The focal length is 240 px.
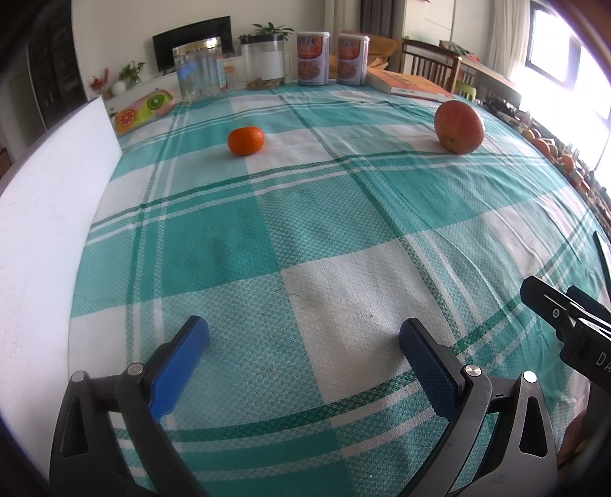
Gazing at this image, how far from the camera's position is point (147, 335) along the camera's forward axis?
10.5 cm

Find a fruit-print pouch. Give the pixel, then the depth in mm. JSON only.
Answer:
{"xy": [143, 109], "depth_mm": 286}

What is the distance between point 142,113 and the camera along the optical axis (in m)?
0.286

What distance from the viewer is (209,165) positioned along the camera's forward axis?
20.0 centimetres

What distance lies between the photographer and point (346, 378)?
96 mm

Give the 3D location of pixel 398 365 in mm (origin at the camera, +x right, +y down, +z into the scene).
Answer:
(46, 54, 98)

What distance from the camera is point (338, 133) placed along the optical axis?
0.237 metres

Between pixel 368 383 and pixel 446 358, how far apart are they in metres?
0.039

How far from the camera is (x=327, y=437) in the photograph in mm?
80

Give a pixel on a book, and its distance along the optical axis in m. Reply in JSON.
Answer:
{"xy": [408, 82], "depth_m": 0.385}

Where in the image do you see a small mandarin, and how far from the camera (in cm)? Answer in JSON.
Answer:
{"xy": [245, 140], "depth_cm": 19.3}

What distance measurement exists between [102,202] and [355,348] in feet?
0.870

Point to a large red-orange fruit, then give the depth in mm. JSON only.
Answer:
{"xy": [458, 127], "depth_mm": 192}

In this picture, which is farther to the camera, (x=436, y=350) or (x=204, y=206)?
(x=204, y=206)

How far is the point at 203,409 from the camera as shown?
0.281 ft

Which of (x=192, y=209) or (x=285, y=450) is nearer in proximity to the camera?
(x=285, y=450)

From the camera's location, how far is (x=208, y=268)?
132 mm

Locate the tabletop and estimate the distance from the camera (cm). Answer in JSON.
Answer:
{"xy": [305, 237], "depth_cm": 14.6}

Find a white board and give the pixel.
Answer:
[46,237]

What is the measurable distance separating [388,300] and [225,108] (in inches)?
14.03

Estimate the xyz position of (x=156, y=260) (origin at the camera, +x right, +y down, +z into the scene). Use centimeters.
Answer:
(-9.7, 0.5, 13.5)

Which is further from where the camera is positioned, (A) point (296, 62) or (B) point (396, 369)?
(A) point (296, 62)

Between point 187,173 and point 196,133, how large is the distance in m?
0.102
